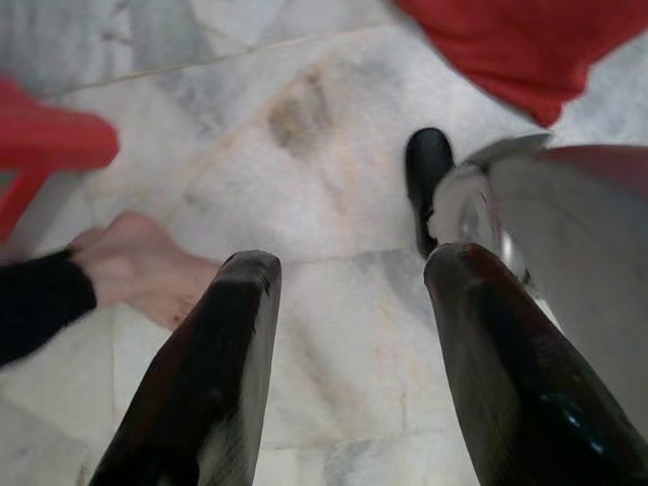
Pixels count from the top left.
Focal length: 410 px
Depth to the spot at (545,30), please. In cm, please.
45.5
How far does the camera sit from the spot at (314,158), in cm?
60.9
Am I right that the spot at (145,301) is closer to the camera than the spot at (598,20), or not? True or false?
False.
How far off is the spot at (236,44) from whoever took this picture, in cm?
58.7
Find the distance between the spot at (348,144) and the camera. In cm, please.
60.1
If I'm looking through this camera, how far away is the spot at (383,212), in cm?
61.6
